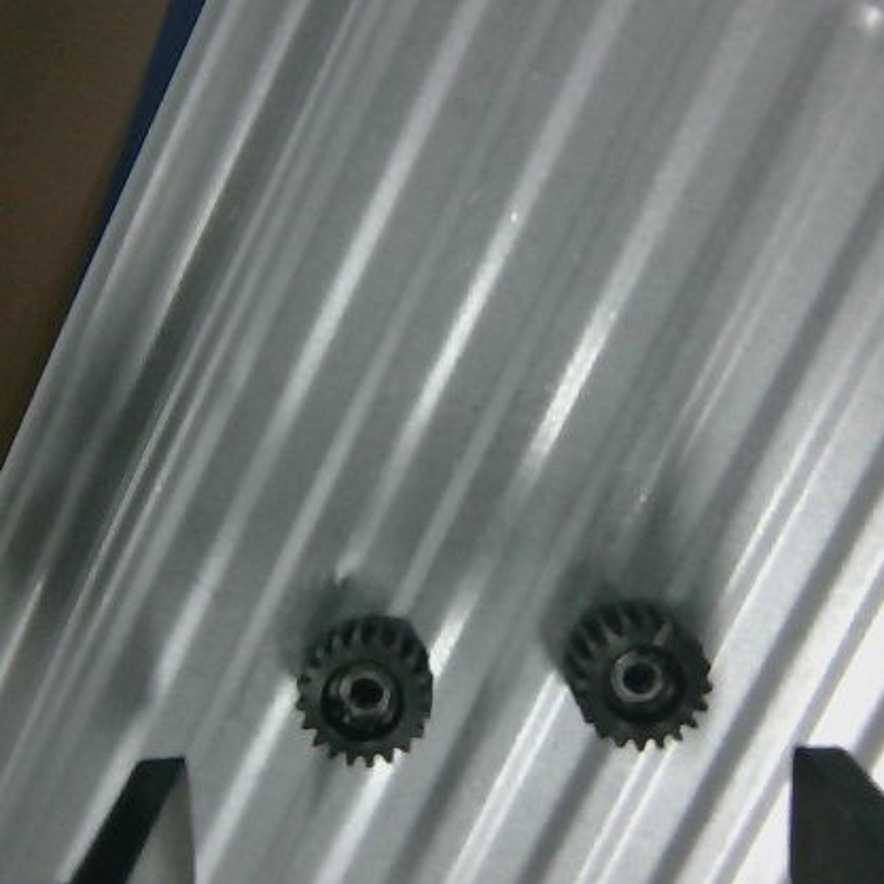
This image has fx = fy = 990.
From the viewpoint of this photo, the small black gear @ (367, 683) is 15.7 cm away.
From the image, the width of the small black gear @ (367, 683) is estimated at 2.1 cm.
